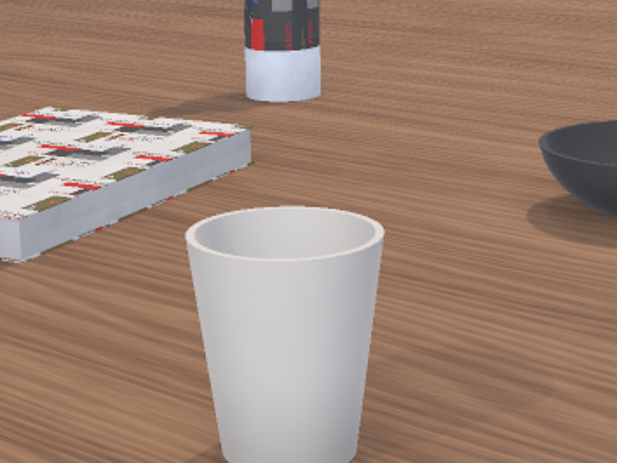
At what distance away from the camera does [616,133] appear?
3.139 feet

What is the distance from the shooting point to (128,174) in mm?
907

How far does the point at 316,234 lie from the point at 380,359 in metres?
0.103

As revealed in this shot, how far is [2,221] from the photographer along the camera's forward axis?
32.58 inches

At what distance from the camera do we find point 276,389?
55.4 cm

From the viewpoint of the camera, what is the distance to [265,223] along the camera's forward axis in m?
0.601

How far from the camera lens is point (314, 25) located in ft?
4.044

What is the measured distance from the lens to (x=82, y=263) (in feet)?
2.704

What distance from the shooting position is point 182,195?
0.958m

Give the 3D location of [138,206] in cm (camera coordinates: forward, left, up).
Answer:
(92.2, 10.0, 1.5)

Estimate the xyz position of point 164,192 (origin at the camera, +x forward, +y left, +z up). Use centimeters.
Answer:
(94.6, 8.7, 2.4)

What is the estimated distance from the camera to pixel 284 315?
1.781ft

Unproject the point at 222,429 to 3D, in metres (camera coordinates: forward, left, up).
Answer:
(0.578, 0.032, -0.073)

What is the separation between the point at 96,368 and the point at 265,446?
0.445 feet
